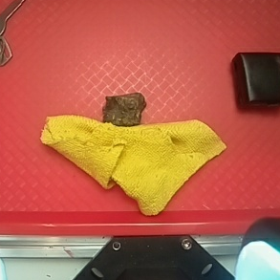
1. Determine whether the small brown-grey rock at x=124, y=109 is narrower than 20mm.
no
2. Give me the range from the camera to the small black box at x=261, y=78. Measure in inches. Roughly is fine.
11in
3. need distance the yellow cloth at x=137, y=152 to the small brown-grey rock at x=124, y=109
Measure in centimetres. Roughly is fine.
4cm
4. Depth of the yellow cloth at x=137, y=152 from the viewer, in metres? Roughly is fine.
0.29m
